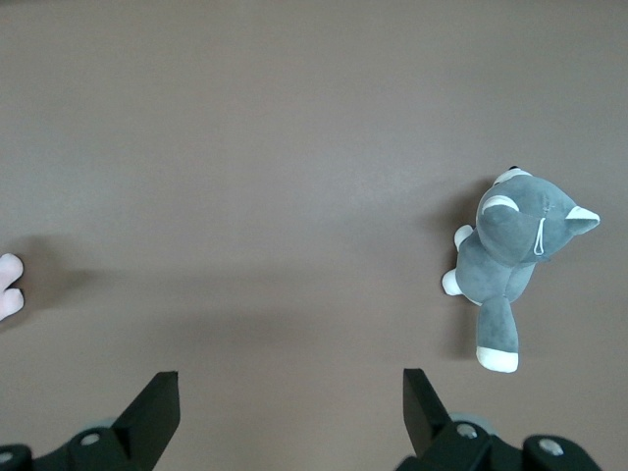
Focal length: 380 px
The spot at (183, 300) sits 60.9 cm from the camera.
Between the spot at (377, 146) and the spot at (473, 444), the nearer to the camera turns out to be the spot at (473, 444).
The range from the camera to the spot at (568, 295) is 60.8 cm.
The spot at (26, 145) has a depth from the camera of 59.6 cm.
In camera coordinates, the spot at (440, 236) has a depth of 60.5 cm.
Looking through the camera, the spot at (26, 359) is about 61.2 cm away.
